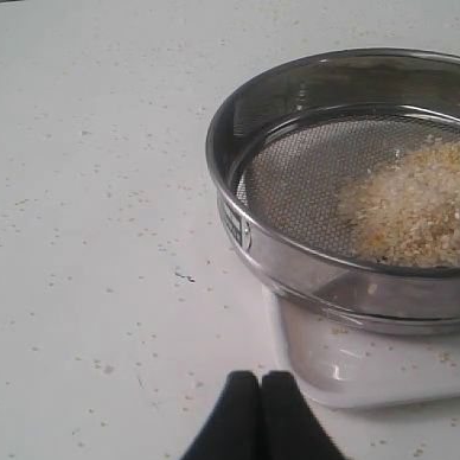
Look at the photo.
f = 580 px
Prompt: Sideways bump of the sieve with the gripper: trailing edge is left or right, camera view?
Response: left

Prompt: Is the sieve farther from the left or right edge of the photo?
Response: left

